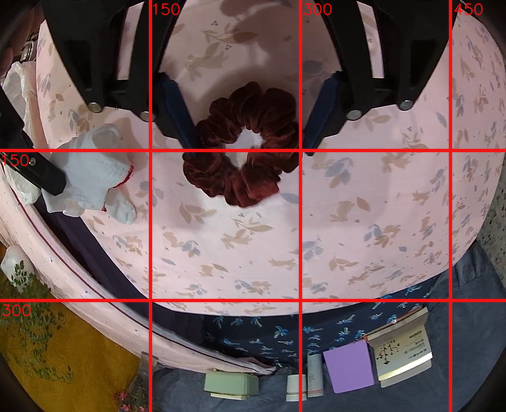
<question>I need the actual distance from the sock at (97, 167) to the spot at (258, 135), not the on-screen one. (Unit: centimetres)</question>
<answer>About 11.8 cm.</answer>
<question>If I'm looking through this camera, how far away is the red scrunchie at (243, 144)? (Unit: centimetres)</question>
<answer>Close to 13.5 cm.</answer>
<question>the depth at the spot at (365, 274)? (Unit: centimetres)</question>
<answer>About 20.8 cm from the camera.</answer>
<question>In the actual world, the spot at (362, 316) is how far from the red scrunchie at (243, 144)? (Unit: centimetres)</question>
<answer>I'd say 47.2 cm.</answer>
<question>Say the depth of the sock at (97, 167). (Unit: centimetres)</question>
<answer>Maybe 10.2 cm.</answer>
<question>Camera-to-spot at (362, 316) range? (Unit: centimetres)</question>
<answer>36.0 cm, roughly.</answer>
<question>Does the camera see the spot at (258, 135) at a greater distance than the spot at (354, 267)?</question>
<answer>No</answer>
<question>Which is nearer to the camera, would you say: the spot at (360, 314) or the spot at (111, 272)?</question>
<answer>The spot at (360, 314) is closer.</answer>
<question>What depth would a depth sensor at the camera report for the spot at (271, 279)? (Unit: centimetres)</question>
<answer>Looks like 21.9 cm.</answer>
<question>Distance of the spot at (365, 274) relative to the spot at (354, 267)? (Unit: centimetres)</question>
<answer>approx 2.9 cm</answer>
